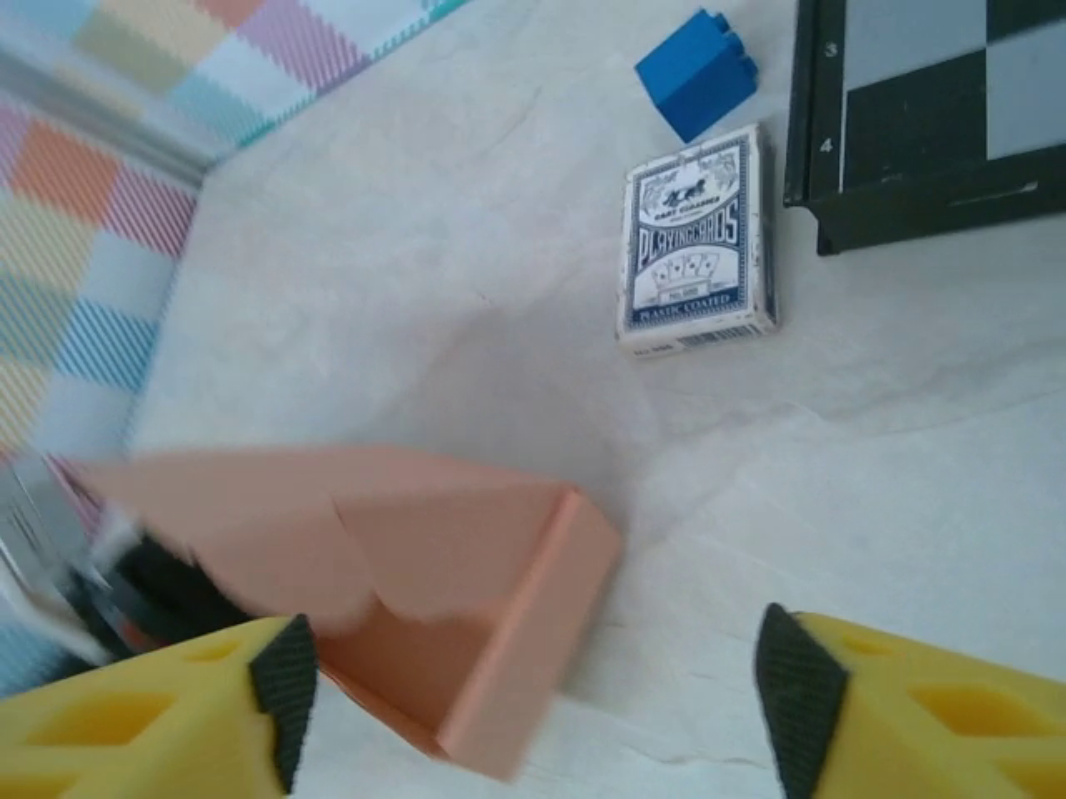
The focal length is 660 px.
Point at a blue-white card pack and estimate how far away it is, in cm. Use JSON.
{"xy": [697, 270], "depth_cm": 26.8}
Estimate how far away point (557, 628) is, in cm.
24.4
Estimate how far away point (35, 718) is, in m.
0.064
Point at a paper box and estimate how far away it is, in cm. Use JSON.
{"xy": [445, 578], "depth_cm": 20.9}
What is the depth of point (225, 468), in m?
0.233
